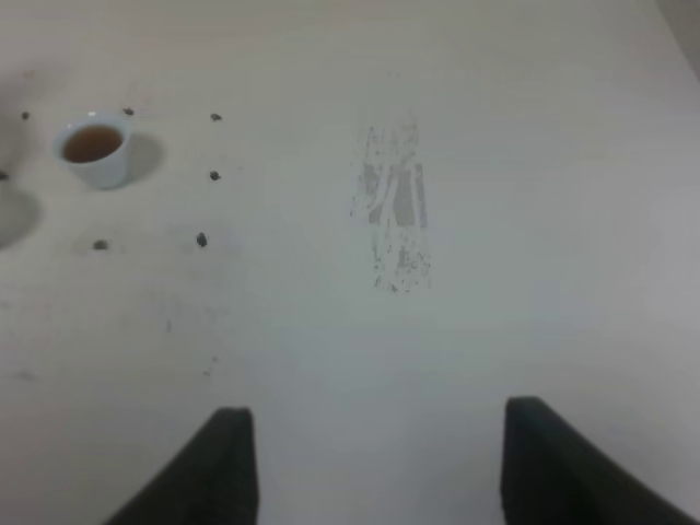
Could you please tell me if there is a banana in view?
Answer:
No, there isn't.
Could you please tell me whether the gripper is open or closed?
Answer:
The gripper is open, with a wide gap between its two dark fingers.
Pixel (96, 318): more than 100 centimeters from the lens or not?
Answer:
no
I'm wondering how far pixel (675, 357) is from the table @ (491, 164). In cm, please. Just the number.
Answer:
19
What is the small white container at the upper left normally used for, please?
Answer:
It looks like a small cup, which is normally used for drinking beverages such as tea.
When you look at this photo, can you tell me which of the two, pixel (86, 401) or the table @ (491, 164), is positioned farther away from the camera that took it?
Answer:
table @ (491, 164)
Is pixel (675, 357) set back farther from the camera than pixel (314, 207)?
Answer:
no
